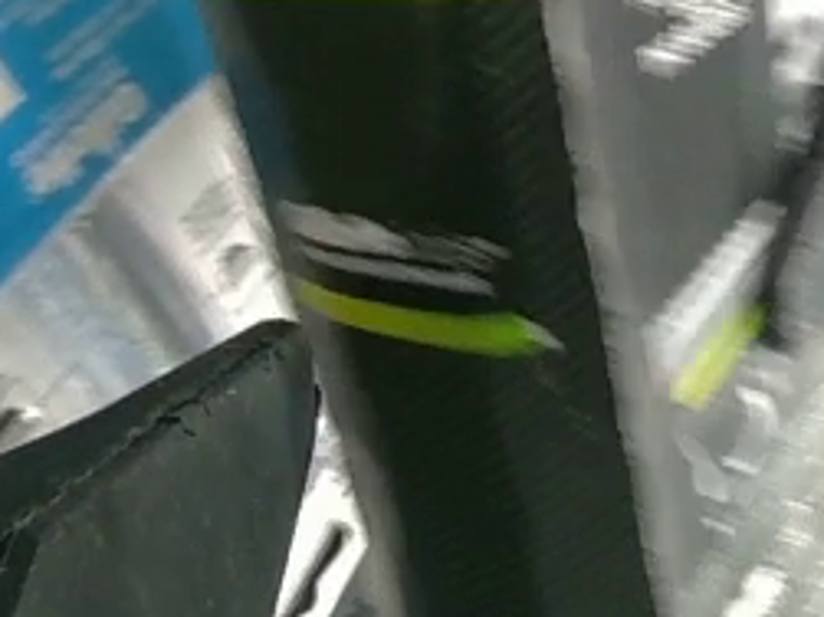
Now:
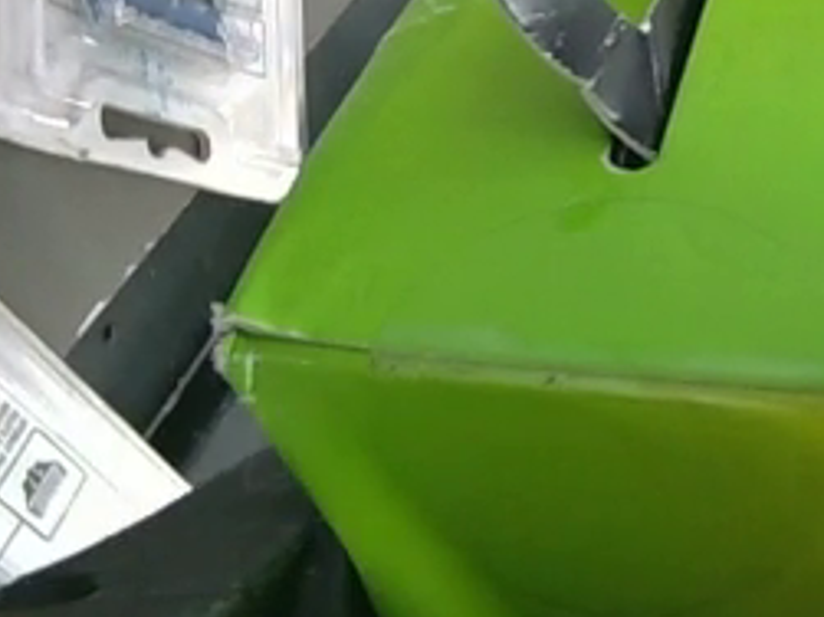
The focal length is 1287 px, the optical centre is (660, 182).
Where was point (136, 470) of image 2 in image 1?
hidden
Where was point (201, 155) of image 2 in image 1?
hidden
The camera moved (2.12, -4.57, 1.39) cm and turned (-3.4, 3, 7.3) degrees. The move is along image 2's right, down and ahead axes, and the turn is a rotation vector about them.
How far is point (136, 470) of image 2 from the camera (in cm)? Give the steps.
Same point in image 1: hidden, so can't triangulate
Depth ≈ 26.9 cm
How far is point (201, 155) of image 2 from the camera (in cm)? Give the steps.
Same point in image 1: hidden, so can't triangulate
Depth ≈ 31.0 cm
